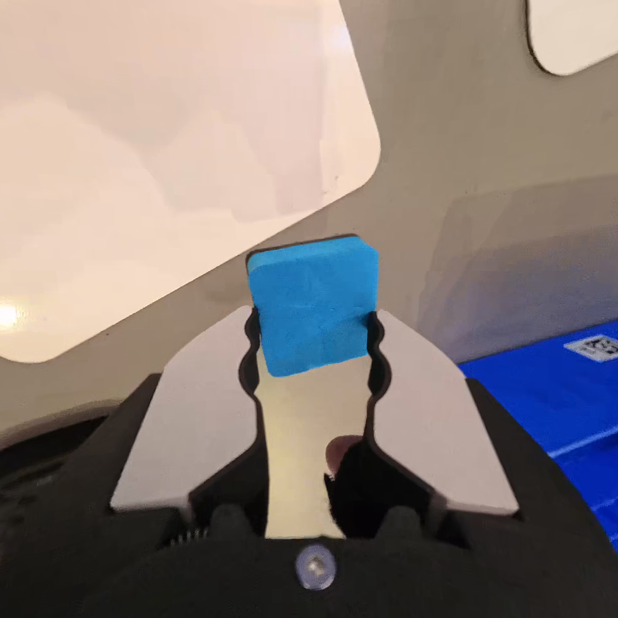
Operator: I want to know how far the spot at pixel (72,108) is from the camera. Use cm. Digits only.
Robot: 14.9
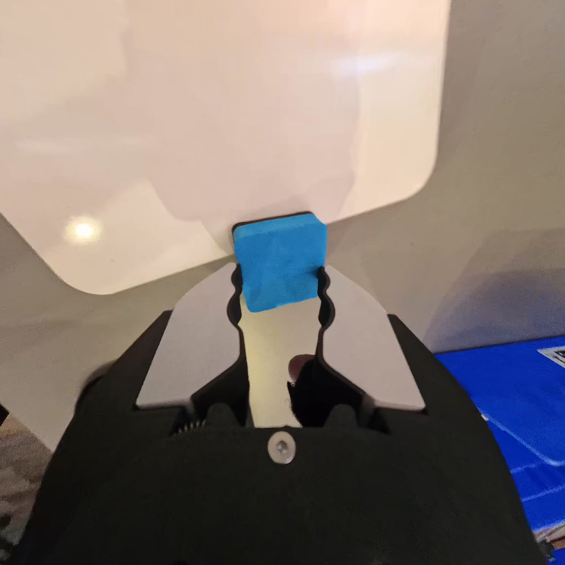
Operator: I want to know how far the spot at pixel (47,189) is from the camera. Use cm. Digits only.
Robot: 11.4
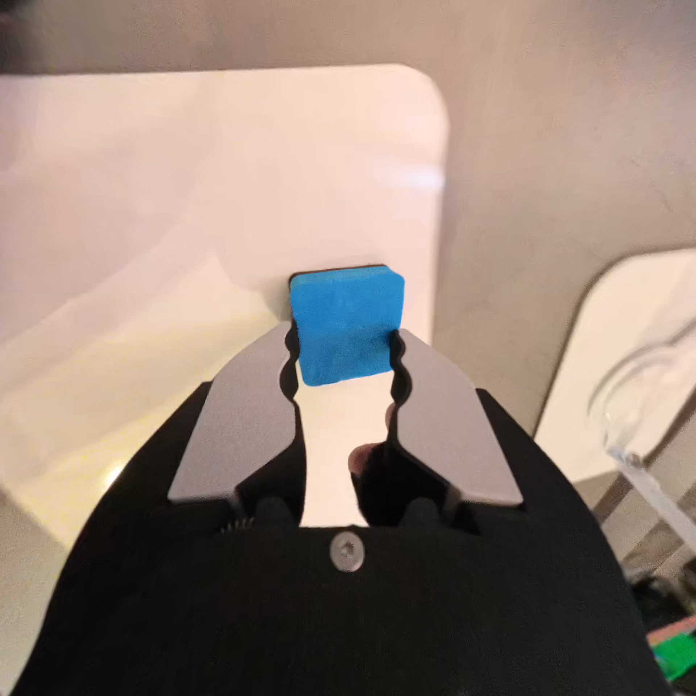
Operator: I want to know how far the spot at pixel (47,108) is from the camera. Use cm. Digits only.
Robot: 9.2
